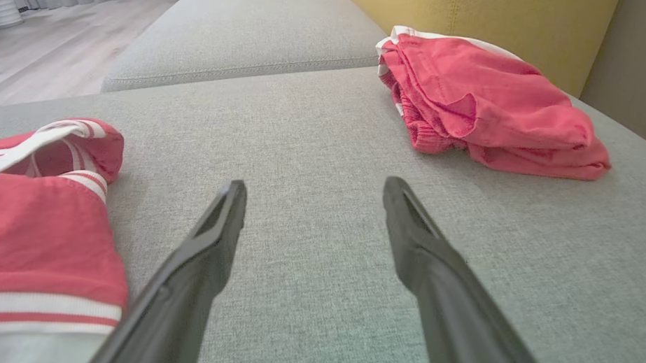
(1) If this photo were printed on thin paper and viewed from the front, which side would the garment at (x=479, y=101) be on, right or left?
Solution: Right.
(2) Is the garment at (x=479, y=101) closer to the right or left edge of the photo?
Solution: Right.
